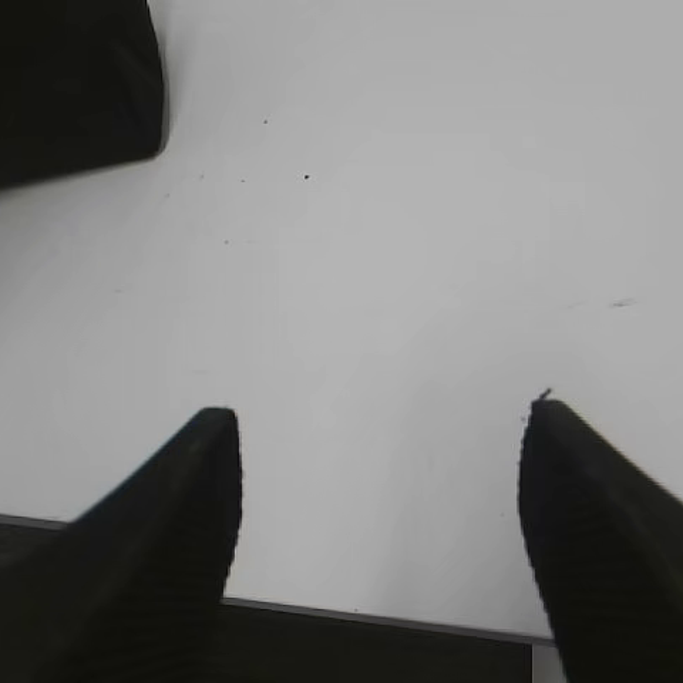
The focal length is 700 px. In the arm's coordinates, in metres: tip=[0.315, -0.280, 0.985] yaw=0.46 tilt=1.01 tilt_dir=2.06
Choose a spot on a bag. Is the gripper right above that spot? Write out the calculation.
Bag: at (46, 100)
Spot straight below the gripper: (401, 660)
Error right in the image ≈ -0.213 m
Error up in the image ≈ 0.314 m
Image right, in the arm's axes = (cos(yaw), sin(yaw)) = (cos(0.46), sin(0.46)) = (0.896, 0.444)
Image up, in the arm's axes = (-sin(yaw), cos(yaw)) = (-0.444, 0.896)
Move = error right × image right + error up × image up = -0.213 × (0.896, 0.444) + 0.314 × (-0.444, 0.896) = (-0.330, 0.187) m
Goal = tip + move = (0.315, -0.280) + (-0.330, 0.187) = (-0.015, -0.093) m
Length of the move = √((-0.330)² + 0.187²) = 0.379 m
Lined up (within 0.02 m)? 0.379 ≥ 0.02, so no
